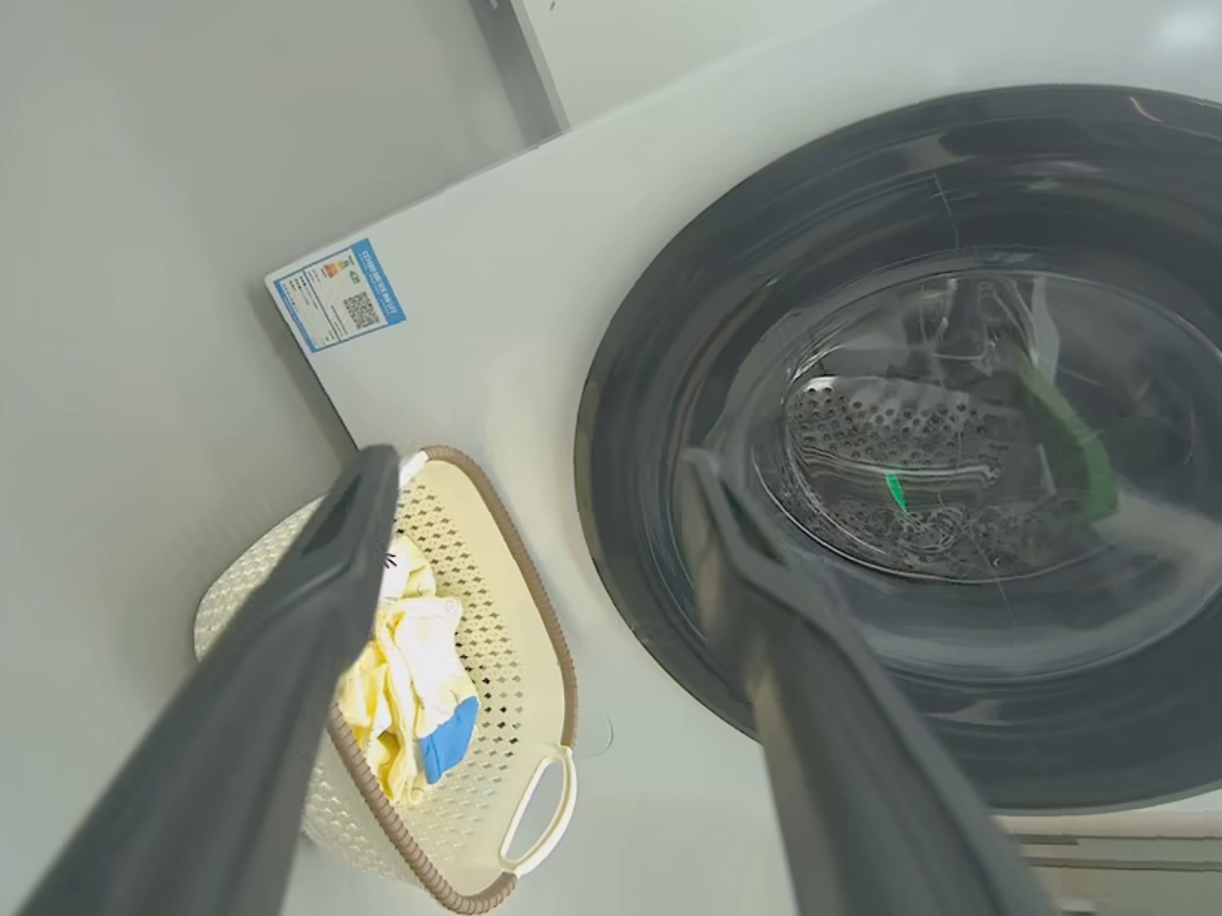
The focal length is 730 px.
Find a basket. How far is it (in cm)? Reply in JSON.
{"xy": [462, 527], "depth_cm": 60.3}
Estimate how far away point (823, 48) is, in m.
0.379
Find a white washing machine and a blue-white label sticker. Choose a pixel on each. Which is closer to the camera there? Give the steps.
White washing machine: pixel (1056, 216), depth ≈ 36.6 cm
Blue-white label sticker: pixel (337, 294), depth ≈ 56.6 cm
Depths: 36.6 < 56.6
Answer: white washing machine
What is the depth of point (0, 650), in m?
0.397
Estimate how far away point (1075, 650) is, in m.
0.477
